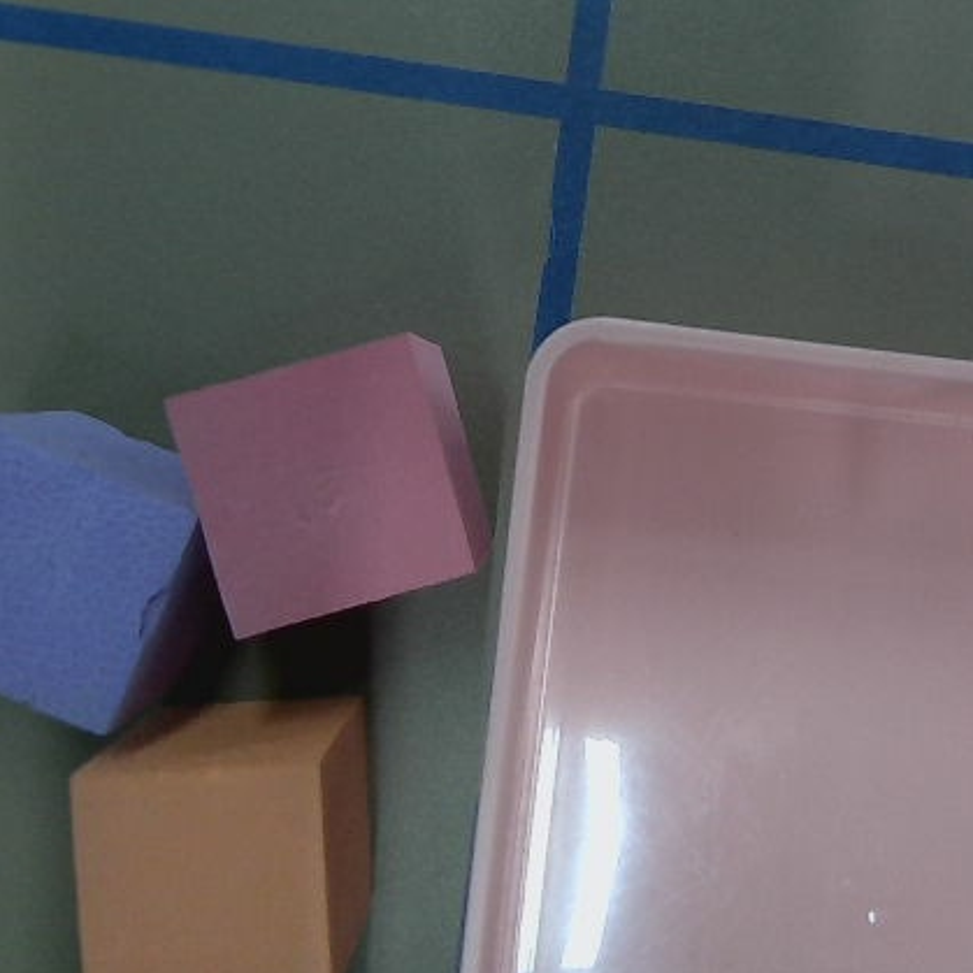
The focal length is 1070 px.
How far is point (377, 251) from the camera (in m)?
0.302
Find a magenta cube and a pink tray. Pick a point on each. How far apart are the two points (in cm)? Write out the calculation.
Magenta cube: at (330, 463), depth ≈ 24.4 cm
Pink tray: at (934, 688), depth ≈ 32.1 cm
Gap in the image plane ≈ 17.3 cm
Depth gap = 32.1 − 24.4 = 7.7 cm
Straight-line distance = √(gap in the image plane² + depth gap²) = √(17.3² + 7.7²) = 18.9 cm
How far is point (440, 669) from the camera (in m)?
0.312
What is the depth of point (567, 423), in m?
0.308
